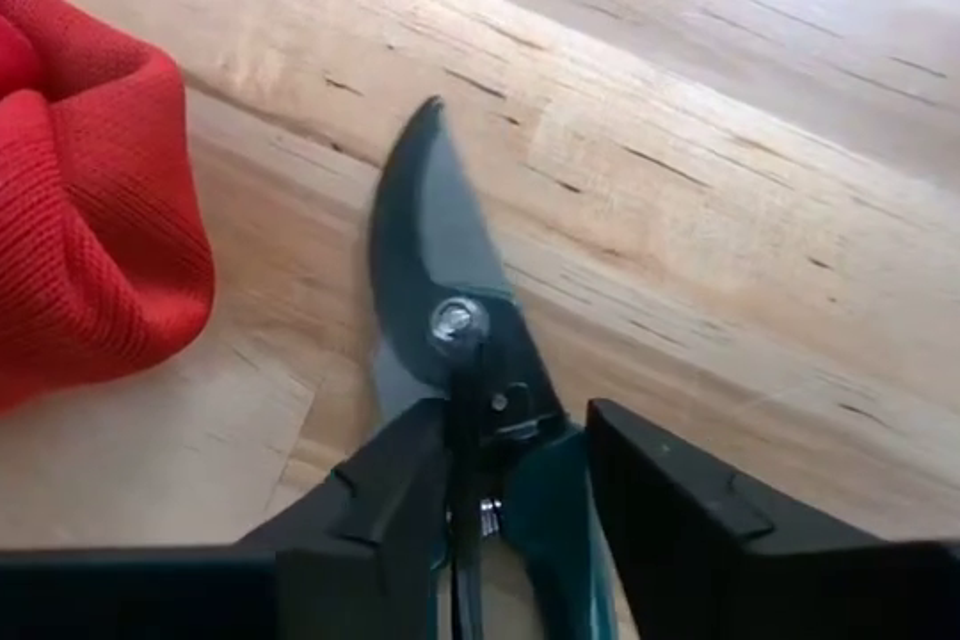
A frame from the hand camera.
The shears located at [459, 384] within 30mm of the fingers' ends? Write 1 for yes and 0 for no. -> 1
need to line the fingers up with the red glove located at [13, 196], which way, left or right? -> Left
